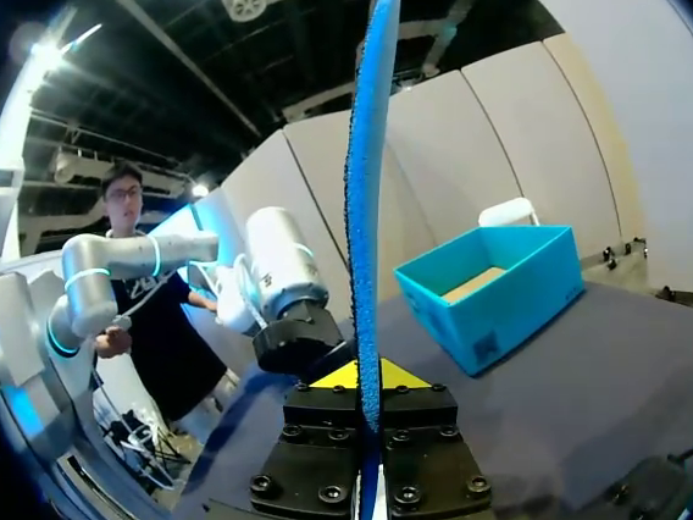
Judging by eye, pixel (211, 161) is 5.2 m from the camera.
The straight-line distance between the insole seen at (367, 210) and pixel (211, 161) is 6.5 m.
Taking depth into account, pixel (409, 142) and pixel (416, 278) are 1.4 m apart.
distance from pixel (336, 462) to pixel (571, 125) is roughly 2.3 m
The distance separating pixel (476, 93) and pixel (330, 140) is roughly 1.2 m.
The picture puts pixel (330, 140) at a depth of 1.7 m.
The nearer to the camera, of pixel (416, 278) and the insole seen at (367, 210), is the insole seen at (367, 210).
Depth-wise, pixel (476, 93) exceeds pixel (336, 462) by 1.4 m.
